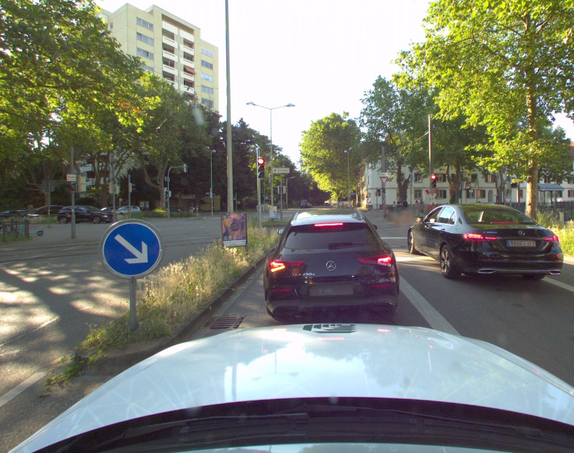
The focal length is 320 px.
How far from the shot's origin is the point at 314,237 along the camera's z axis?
4.02 metres

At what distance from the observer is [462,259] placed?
17.5 ft

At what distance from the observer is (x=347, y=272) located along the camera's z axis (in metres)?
3.62

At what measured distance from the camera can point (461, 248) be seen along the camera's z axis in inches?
212

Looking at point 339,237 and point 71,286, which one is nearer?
point 339,237

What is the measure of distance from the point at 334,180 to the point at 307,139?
9964mm

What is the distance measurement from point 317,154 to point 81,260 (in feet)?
176

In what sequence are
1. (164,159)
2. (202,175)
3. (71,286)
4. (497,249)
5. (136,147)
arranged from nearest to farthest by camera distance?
(497,249) → (71,286) → (136,147) → (164,159) → (202,175)

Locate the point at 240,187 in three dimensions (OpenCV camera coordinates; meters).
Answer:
(-8.15, -7.12, 60.21)

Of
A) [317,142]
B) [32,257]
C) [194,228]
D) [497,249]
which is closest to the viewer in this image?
[497,249]

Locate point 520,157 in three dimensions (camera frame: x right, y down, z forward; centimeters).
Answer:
(1063, -305, 1325)

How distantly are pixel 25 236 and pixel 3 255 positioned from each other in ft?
18.2

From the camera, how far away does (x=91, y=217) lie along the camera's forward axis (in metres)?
28.7

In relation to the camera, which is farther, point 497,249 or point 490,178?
point 490,178

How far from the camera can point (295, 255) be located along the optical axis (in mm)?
3782

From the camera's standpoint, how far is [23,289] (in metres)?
7.14

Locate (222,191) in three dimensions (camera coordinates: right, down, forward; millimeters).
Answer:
(-10931, -6302, 58542)

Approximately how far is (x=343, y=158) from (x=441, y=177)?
19525 mm

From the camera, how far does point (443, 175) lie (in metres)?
54.8

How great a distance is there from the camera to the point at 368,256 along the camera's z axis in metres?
3.79

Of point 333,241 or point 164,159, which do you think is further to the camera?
point 164,159

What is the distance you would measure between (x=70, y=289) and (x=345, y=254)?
592 centimetres

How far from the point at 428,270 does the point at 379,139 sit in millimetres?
36417
